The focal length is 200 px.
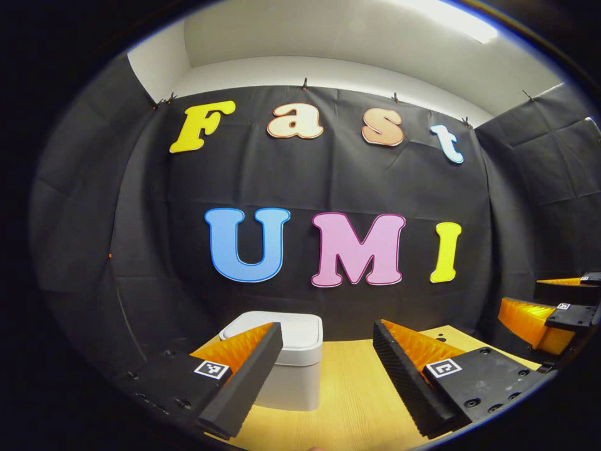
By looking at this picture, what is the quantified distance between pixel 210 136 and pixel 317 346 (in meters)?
0.925

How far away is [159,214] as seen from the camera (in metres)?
0.701

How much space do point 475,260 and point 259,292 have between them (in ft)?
3.407

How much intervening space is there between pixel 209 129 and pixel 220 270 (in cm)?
69.1

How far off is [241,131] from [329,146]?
0.386 m

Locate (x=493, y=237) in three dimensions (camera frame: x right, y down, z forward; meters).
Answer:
(1.026, 0.064, 0.702)

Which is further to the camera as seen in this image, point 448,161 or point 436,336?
point 448,161

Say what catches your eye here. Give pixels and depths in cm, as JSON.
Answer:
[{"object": "bin", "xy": [296, 369], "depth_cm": 26.4}]

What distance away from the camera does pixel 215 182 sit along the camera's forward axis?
0.725 m

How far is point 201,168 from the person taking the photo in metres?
0.726

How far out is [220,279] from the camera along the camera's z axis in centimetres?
72.7

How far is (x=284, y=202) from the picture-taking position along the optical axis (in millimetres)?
730

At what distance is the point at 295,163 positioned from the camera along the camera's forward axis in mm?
747

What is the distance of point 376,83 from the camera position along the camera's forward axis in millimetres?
846

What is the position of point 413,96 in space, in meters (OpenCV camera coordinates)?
(0.655, -0.928, 0.846)

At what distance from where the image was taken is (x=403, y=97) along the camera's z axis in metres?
0.840

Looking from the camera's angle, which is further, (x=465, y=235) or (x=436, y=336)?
(x=465, y=235)
